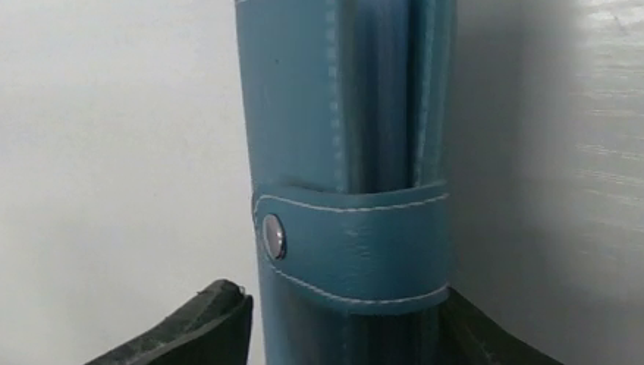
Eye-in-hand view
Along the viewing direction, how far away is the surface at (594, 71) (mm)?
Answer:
121 mm, roughly.
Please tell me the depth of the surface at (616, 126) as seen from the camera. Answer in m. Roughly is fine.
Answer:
Looks like 0.12 m.
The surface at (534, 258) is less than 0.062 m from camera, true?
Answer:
No
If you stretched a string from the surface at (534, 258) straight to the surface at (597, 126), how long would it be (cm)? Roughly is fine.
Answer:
That's roughly 3 cm.
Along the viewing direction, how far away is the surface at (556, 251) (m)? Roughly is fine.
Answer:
Looks like 0.13 m.
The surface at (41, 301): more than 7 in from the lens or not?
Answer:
Yes
